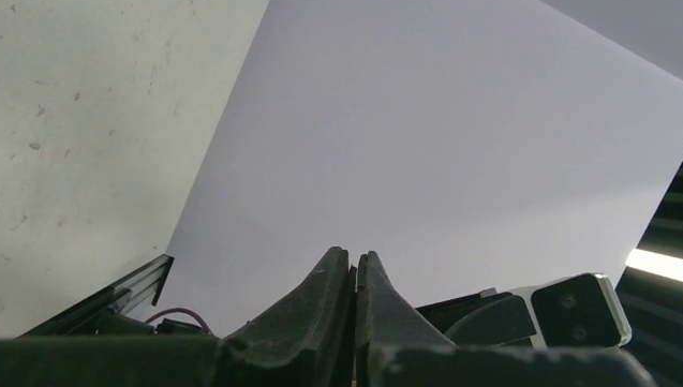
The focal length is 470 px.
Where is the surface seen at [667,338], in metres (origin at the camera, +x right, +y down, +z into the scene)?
(1.667, 0.740, 2.234)

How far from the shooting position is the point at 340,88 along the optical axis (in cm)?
87.4

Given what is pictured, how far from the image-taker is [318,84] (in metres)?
0.869

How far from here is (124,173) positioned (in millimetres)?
463

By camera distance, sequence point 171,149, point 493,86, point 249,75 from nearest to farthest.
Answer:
point 171,149
point 249,75
point 493,86

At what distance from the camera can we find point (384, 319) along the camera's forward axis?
0.086 metres

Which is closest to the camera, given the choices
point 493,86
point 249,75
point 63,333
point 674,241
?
point 63,333

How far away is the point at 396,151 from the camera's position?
889mm

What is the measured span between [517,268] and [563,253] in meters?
0.113

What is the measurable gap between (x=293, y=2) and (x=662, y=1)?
2.069ft

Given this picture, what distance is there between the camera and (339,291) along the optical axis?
0.108 metres

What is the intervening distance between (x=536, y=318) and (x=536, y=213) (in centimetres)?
73.2

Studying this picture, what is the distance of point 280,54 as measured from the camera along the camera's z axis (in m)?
0.858

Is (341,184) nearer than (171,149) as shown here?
No

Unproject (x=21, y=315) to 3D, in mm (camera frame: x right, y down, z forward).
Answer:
(-246, 95, 369)

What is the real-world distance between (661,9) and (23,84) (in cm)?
90.5

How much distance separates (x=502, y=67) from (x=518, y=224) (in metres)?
0.319

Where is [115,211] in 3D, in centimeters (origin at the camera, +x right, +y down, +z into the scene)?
(-22.7, 1.9, 47.9)

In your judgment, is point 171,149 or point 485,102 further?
point 485,102

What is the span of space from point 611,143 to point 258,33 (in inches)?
29.32

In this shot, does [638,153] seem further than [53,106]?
Yes

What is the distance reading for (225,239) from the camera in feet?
2.818

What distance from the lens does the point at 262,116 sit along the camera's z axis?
0.858 metres
